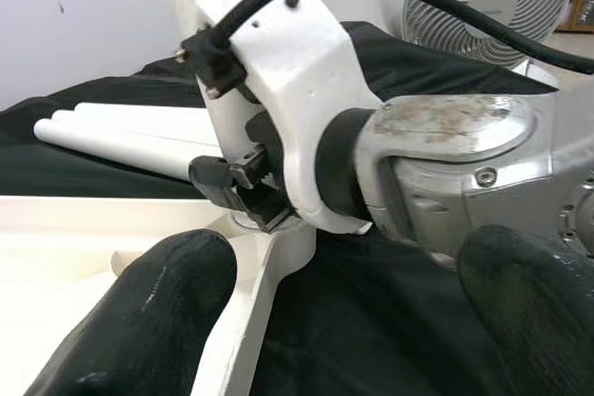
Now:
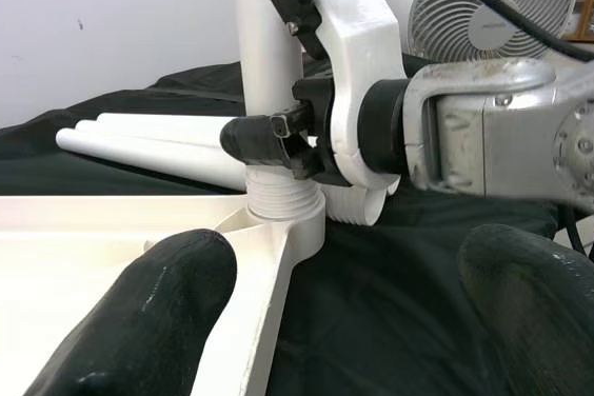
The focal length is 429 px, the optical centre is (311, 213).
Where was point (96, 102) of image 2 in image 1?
[78, 90]
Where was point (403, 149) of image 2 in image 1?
moved
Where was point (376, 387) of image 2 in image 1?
[373, 391]
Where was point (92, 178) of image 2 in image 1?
[73, 169]
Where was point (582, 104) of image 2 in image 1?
moved
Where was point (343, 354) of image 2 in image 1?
[338, 356]
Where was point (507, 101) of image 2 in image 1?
moved
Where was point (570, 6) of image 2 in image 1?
out of view
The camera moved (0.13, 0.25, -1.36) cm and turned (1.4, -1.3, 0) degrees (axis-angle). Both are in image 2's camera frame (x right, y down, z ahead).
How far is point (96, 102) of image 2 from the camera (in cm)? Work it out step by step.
In image 1: (78, 90)
Lens distortion: small
Corrected for the turn = (78, 90) rotated by (-1.4, 1.3, 0) degrees = (92, 103)
Parallax in x = 92 - 96 = -4 px, too small to triangulate
Depth ≈ 62.4 cm
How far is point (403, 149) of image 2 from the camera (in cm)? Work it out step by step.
In image 1: it moved, so can't triangulate
Depth ≈ 19.4 cm
